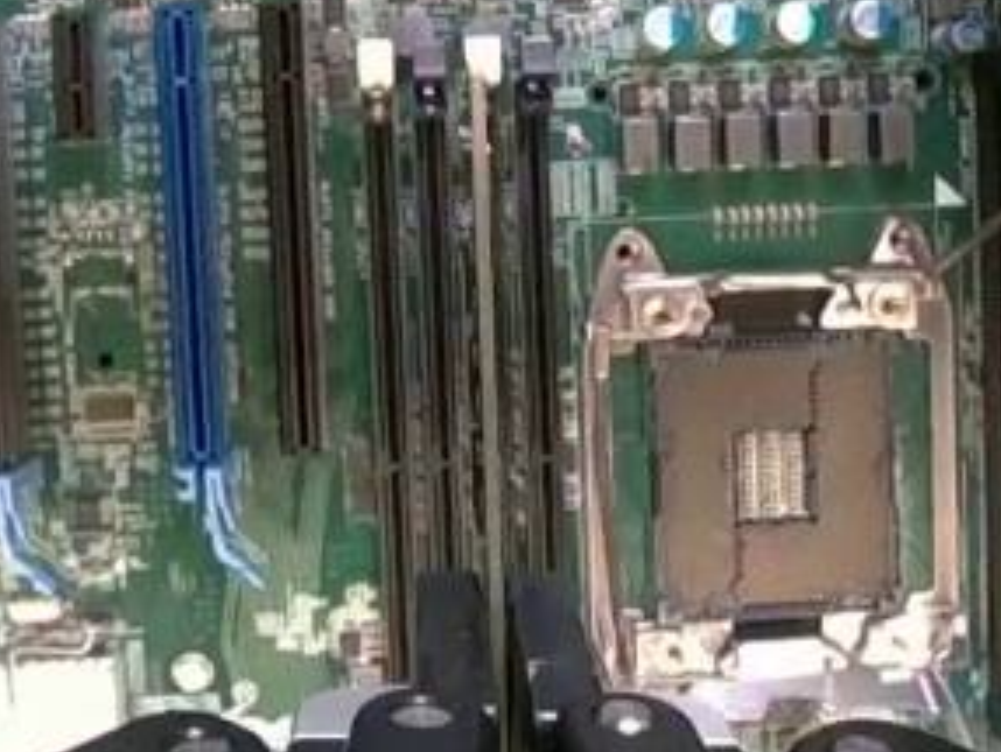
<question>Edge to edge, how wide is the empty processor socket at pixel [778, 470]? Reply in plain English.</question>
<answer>5.0 centimeters or so.</answer>
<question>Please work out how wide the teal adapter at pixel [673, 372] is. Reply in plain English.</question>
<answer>I don't see a teal adapter.</answer>
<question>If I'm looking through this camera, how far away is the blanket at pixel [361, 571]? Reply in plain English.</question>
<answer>This photo doesn't show any blanket.</answer>
